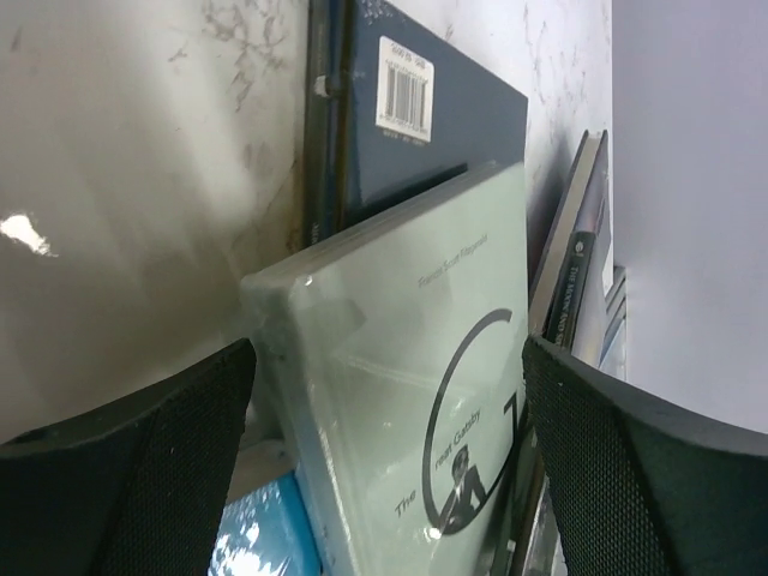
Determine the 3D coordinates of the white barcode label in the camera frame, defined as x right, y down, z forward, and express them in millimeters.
(6, -84, 182)
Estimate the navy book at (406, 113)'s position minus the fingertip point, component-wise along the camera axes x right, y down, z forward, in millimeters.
(8, -88, 35)
